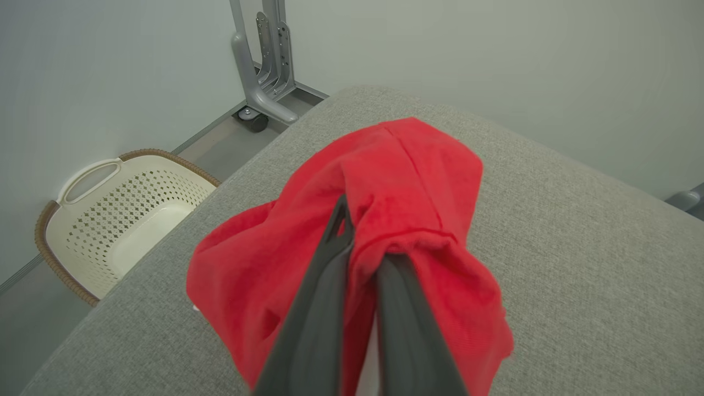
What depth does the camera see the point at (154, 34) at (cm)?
about 41.8 cm
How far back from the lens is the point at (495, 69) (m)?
about 0.460 m
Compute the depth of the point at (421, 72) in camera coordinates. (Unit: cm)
about 53.1 cm
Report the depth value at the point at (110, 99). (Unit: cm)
about 40.4 cm
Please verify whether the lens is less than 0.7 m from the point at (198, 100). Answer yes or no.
yes
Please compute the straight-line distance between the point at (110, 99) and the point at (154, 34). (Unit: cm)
about 12.6 cm
